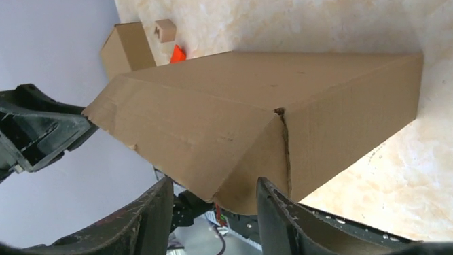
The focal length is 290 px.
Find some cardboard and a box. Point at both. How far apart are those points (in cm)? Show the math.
Cardboard: pixel (231, 117), depth ≈ 17.1 cm
Box: pixel (125, 50), depth ≈ 63.0 cm
Gap in the image plane ≈ 27.8 cm
Depth gap = 63.0 − 17.1 = 45.9 cm
Straight-line distance = √(gap in the image plane² + depth gap²) = √(27.8² + 45.9²) = 53.7 cm
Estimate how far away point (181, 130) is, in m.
0.192
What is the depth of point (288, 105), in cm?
16.2
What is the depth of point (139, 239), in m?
0.087
